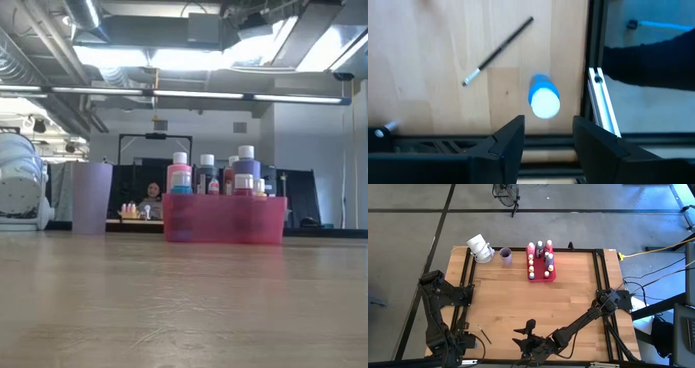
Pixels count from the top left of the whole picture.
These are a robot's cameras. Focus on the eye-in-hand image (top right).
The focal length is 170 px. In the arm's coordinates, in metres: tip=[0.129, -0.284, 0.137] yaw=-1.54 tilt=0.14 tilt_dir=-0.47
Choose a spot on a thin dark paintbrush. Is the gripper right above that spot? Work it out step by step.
Thin dark paintbrush: pixel (497, 51)
Spot straight below the gripper: (540, 103)
Offset right in the picture: about -0.050 m
Offset up in the picture: about 0.050 m
Picture right, in the arm's axes = (cos(yaw), sin(yaw)) = (cos(-1.54), sin(-1.54)) = (0.031, -1.000)
Picture up, in the arm's axes = (-sin(yaw), cos(yaw)) = (1.000, 0.031)
Move = offset right * picture right + offset up * picture up = -0.050 * (0.031, -1.000) + 0.050 * (1.000, 0.031) = (0.048, 0.052) m
Goal = tip + move = (0.129, -0.284) + (0.048, 0.052) = (0.177, -0.232) m
Distance to move = sqrt(0.048^2 + 0.052^2) = 0.071 m
Lined up (within 0.02 m)? 0.071 >= 0.02, so no
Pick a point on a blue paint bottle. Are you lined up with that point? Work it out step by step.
Blue paint bottle: pixel (543, 97)
Spot straight below the gripper: (540, 103)
Offset right in the picture: about 0.003 m
Offset up in the picture: about 0.005 m
Picture right, in the arm's axes = (cos(yaw), sin(yaw)) = (cos(-1.54), sin(-1.54)) = (0.031, -1.000)
Picture up, in the arm's axes = (-sin(yaw), cos(yaw)) = (1.000, 0.031)
Move = offset right * picture right + offset up * picture up = 0.003 * (0.031, -1.000) + 0.005 * (1.000, 0.031) = (0.005, -0.003) m
Goal = tip + move = (0.129, -0.284) + (0.005, -0.003) = (0.134, -0.287) m
Distance to move = sqrt(0.005^2 + (-0.003)^2) = 0.006 m
Lined up (within 0.02 m)? 0.006 < 0.02, so yes
